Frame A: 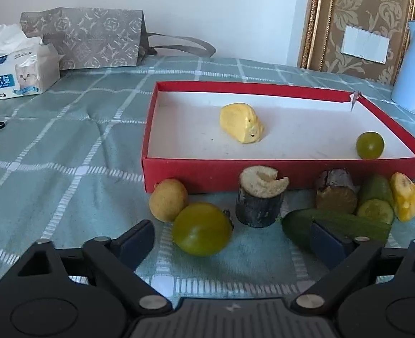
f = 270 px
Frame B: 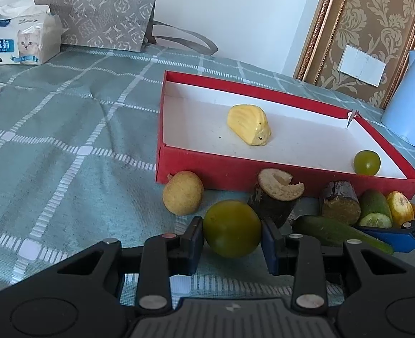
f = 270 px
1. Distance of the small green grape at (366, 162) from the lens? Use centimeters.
28.0 cm
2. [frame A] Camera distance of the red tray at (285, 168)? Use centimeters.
20.6 cm
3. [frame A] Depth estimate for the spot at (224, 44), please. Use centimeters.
76.3 cm
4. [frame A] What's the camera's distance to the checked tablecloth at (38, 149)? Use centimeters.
25.4 cm
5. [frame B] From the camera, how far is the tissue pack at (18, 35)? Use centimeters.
30.9 cm
